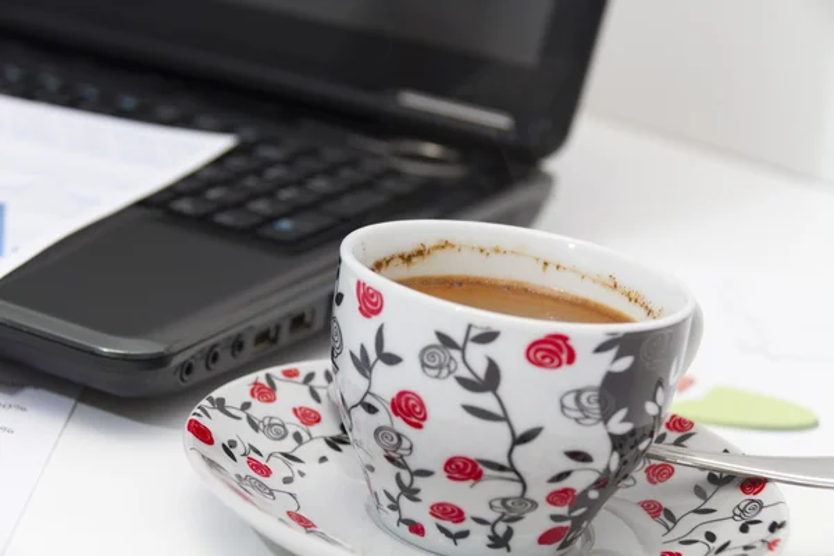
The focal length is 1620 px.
Which one is less deep in the scene, the laptop hinge near 455,110 or the cup rim near 509,317?
cup rim
how far away is the laptop hinge near 455,110 from the cup rim near 509,317
In centimetres, please. Round it. Leave out the unit.
24
Along whichever side is longest, how long is the cup rim near 509,317? In centimetres, please. Round it. Leave out the unit.
9
